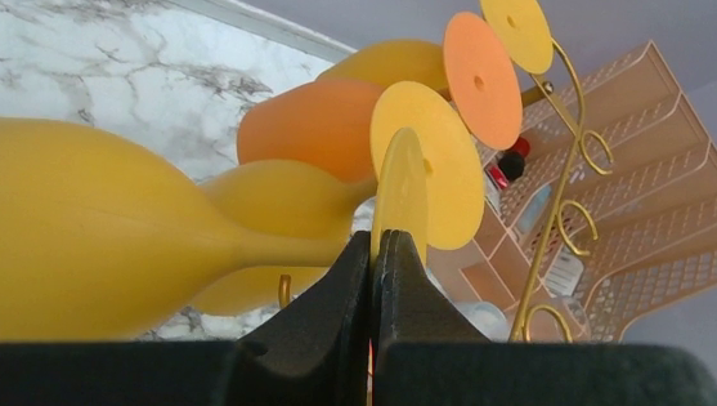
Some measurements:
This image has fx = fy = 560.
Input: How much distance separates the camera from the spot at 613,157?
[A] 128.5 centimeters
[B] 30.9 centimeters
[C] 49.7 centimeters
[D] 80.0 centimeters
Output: D
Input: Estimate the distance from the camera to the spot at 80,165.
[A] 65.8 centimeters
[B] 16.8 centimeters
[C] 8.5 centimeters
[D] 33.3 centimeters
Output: B
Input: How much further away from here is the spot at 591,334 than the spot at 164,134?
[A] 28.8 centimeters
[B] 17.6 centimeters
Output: A
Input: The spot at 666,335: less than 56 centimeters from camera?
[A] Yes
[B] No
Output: B
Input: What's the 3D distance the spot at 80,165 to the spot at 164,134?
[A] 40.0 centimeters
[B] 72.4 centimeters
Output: A
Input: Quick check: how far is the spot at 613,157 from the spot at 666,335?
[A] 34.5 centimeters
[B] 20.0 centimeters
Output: A
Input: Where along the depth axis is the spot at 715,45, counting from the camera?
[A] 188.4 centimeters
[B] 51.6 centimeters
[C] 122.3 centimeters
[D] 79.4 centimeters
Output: D
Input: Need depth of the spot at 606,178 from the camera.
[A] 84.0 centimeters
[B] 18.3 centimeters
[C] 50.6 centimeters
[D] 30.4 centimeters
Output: A
